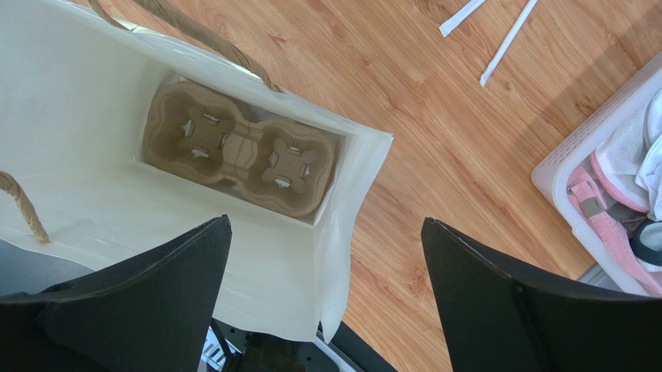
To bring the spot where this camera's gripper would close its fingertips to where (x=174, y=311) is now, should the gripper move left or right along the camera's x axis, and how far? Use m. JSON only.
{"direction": "left", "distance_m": 0.043}

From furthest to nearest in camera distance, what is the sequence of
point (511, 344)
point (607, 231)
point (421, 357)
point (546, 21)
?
point (421, 357)
point (546, 21)
point (607, 231)
point (511, 344)

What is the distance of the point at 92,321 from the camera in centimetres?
6.3

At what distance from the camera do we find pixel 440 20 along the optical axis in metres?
0.410

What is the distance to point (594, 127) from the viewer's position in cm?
37.3

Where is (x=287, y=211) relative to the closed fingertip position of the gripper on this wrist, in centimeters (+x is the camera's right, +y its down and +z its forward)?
(-4.6, 1.5, 25.5)

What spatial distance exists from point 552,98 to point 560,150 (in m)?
0.074

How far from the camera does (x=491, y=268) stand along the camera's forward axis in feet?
0.282

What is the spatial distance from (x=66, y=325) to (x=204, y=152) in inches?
14.18

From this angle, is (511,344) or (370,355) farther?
(370,355)

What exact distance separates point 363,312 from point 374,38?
1.175 feet

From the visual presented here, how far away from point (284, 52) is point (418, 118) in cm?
18.7

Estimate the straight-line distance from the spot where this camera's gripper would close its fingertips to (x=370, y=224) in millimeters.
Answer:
297

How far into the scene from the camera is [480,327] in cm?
9.2

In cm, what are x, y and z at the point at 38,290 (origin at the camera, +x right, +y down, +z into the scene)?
(-37.6, 13.8, 43.0)

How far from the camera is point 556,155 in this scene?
39.9 centimetres

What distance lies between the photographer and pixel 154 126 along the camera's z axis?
376 millimetres

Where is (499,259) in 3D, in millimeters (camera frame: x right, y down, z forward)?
(49, 21, 93)

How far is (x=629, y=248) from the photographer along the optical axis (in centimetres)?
35.5

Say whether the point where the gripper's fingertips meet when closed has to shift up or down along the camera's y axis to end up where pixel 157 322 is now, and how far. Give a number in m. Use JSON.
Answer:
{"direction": "down", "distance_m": 0.019}

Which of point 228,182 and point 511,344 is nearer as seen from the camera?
point 511,344

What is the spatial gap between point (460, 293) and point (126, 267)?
99mm

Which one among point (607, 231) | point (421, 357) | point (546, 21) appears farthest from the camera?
point (421, 357)

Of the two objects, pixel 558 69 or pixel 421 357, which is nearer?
pixel 558 69

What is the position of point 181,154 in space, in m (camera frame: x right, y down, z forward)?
(-0.172, -0.036, 0.395)

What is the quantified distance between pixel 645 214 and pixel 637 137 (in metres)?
0.095

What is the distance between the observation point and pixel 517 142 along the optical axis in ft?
1.416
